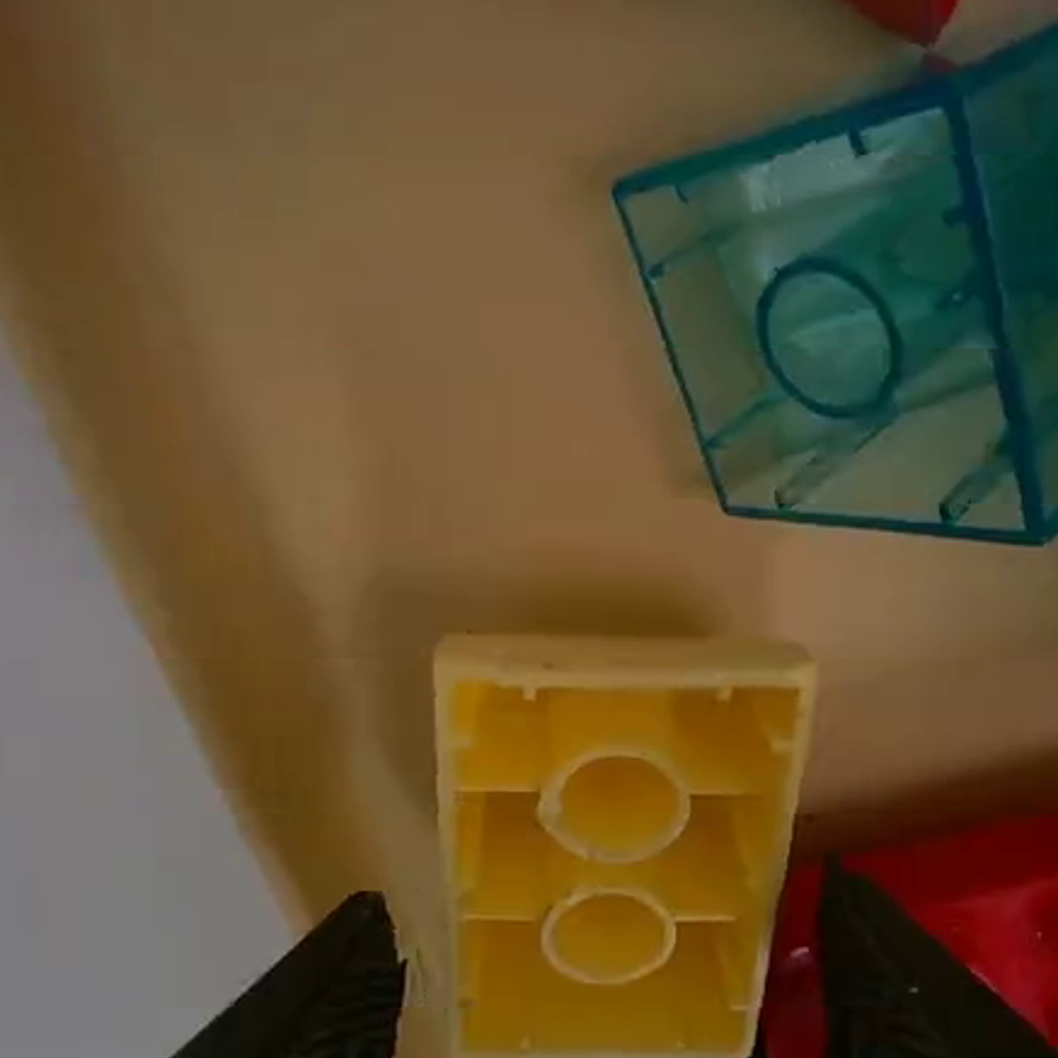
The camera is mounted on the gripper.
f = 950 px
Sweeping a sheet leftward across the whole view, which ends up covered last: the yellow brick at (618, 967) or the translucent teal brick at (848, 342)?
=> The yellow brick
From the camera's viewpoint, should the yellow brick at (618, 967) be moved right or left to close the sideways gap to the translucent teal brick at (848, 342)?
=> Right
